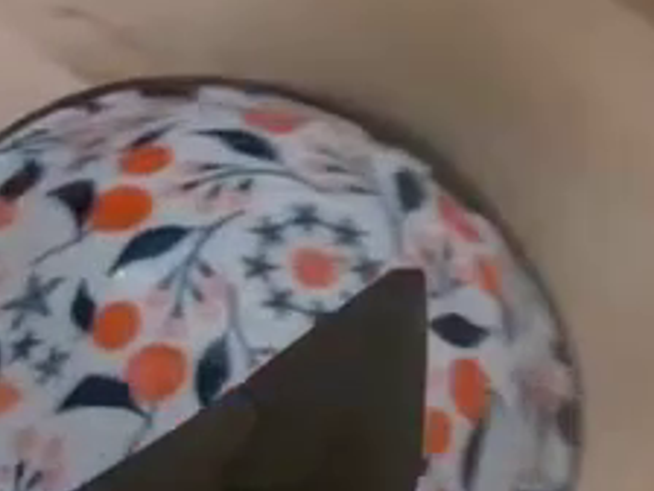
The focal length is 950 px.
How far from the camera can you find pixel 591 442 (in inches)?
9.13

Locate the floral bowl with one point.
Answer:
[226, 328]

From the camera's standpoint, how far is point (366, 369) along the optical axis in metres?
0.079

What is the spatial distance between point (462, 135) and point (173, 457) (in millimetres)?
145

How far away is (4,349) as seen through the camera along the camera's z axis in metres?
0.194

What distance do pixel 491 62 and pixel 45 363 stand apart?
0.107m

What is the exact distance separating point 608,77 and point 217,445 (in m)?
0.142

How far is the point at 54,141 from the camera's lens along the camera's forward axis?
0.167 m

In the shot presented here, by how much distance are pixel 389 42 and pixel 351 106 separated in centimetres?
1.7

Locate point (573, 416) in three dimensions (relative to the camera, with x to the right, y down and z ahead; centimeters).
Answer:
(4.4, 3.0, 16.6)

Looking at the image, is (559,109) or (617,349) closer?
(559,109)

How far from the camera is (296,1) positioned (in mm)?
197

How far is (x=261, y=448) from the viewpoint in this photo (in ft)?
0.222

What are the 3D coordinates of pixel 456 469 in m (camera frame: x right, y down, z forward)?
(0.027, 0.045, 0.194)

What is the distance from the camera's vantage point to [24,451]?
202 millimetres

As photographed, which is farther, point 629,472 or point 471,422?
point 629,472

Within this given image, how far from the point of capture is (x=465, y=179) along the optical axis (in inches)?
8.12
